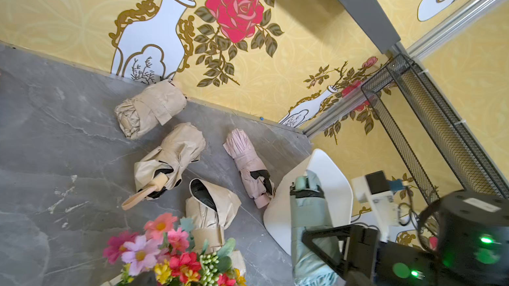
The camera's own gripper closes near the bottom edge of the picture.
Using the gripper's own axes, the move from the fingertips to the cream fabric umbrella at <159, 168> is 0.148 meters left, 0.090 meters down and 0.262 meters forward.
